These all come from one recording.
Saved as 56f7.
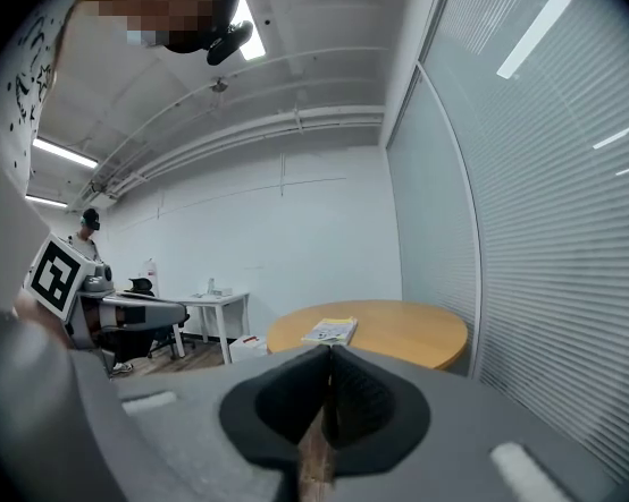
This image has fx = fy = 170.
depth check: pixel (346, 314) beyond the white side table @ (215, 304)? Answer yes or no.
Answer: No.
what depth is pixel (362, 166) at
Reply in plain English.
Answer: Pixel (362, 166) sits about 2.25 m away.
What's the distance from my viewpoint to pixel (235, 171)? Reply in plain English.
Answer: About 2.56 m.
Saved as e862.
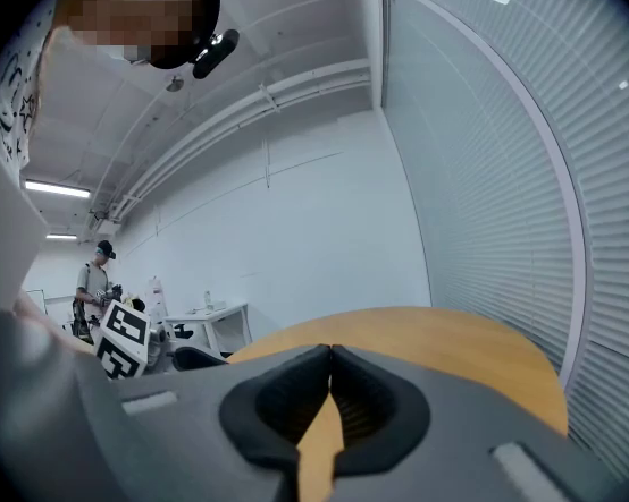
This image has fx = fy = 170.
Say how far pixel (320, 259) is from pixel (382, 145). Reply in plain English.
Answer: It comes to 1.42 m.
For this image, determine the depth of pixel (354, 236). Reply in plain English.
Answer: Its depth is about 1.67 m.
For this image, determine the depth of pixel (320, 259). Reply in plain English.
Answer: It's 1.76 m away.
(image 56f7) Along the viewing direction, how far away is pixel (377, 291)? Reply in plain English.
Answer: The camera is 2.01 m from pixel (377, 291).
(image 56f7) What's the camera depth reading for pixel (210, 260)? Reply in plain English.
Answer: That's 2.45 m.
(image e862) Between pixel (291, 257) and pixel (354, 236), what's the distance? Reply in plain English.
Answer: Just about 0.72 m.
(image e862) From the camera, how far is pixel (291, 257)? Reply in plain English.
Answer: Roughly 1.87 m.
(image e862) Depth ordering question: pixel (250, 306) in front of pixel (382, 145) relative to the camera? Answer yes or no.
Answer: No.
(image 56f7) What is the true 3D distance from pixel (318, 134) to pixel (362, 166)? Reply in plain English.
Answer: Around 0.91 m.
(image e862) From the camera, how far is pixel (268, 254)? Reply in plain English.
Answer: 1.95 m, roughly.
